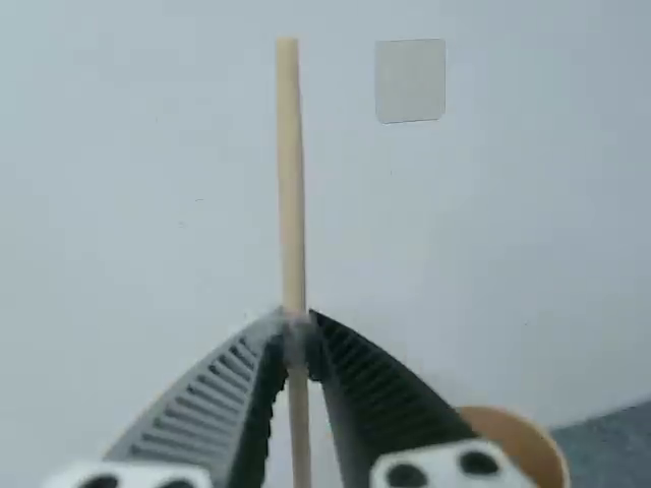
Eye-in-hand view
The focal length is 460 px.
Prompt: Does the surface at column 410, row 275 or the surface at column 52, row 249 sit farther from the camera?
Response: the surface at column 410, row 275

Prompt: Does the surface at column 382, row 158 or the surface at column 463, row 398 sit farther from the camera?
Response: the surface at column 463, row 398

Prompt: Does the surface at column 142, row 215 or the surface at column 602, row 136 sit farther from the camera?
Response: the surface at column 602, row 136

